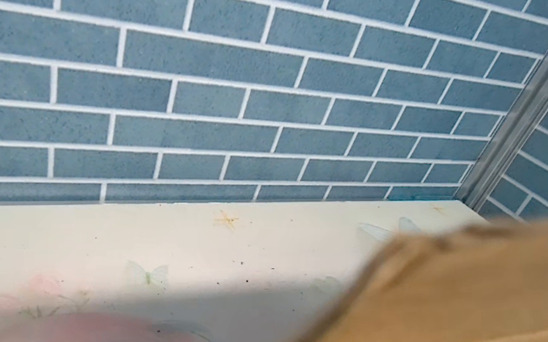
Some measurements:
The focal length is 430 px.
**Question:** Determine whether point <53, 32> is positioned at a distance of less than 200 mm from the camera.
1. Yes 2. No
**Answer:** 2

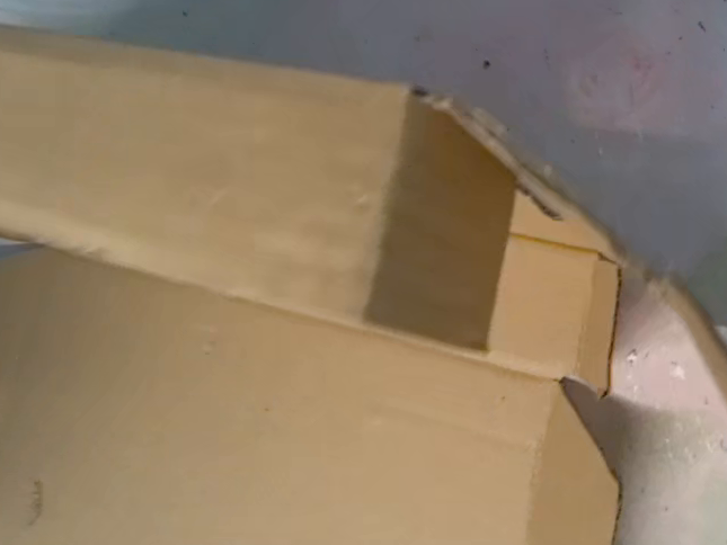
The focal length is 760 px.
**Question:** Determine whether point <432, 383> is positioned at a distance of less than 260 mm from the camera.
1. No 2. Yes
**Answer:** 1

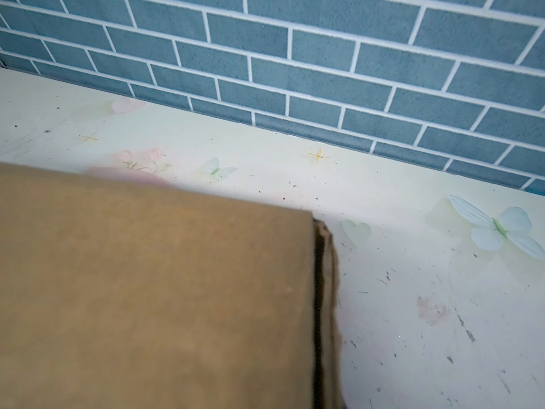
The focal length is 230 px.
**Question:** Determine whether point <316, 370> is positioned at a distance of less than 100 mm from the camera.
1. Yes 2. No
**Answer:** 1

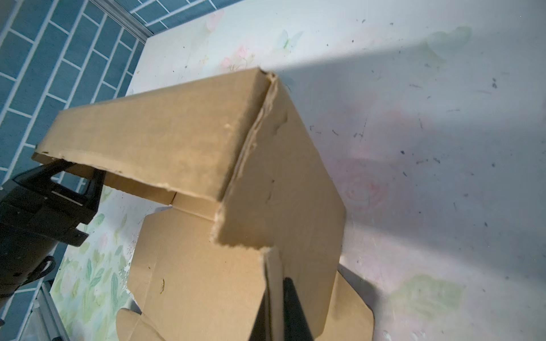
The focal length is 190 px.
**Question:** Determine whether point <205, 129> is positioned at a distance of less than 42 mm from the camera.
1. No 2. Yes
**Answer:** 1

